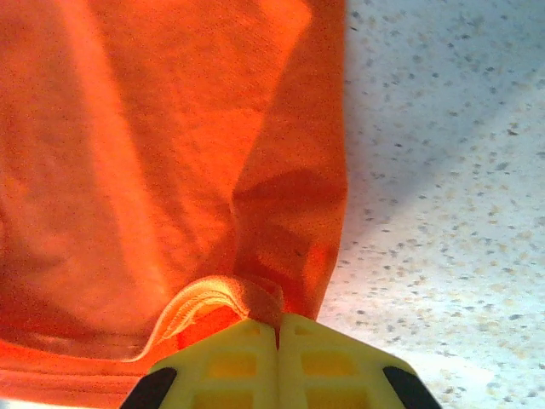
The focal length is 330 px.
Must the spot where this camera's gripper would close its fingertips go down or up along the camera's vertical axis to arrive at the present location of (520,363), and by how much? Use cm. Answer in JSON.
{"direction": "down", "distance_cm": 2.6}

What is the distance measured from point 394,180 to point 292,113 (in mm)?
55

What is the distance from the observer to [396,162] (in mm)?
142

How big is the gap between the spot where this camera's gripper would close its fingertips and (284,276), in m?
0.043

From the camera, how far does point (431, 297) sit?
0.141 m

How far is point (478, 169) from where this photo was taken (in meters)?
0.129

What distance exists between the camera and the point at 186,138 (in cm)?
18.4

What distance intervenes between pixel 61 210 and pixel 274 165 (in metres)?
0.161

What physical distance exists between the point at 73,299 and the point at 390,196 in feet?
0.714

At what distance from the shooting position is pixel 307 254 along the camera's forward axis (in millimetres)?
142

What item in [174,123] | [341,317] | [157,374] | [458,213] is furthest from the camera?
[174,123]

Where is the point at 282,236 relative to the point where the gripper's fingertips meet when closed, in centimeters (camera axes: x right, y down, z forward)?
(0.2, -2.2, 5.2)

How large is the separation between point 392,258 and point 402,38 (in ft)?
0.304

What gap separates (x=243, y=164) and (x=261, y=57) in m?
0.054

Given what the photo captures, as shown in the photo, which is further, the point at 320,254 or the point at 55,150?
the point at 55,150

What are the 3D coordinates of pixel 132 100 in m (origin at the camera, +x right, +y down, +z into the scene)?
(-0.084, -0.064, 0.196)

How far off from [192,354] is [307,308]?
0.076 meters

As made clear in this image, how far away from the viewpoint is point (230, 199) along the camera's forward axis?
17.7cm

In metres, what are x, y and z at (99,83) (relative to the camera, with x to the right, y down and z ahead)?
(-0.107, -0.076, 0.203)

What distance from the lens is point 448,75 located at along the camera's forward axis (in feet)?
0.427

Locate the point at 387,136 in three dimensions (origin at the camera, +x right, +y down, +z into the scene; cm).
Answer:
(4.9, -3.0, 14.3)

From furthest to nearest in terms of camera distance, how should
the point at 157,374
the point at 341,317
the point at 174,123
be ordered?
1. the point at 174,123
2. the point at 341,317
3. the point at 157,374

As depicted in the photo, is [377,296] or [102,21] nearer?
[377,296]

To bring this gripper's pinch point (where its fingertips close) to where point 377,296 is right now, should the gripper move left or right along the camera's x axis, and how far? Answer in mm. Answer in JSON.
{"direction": "right", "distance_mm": 46}

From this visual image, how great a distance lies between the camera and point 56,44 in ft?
0.679

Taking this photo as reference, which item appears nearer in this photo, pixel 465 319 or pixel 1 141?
pixel 465 319

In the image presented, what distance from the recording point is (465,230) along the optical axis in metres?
0.133
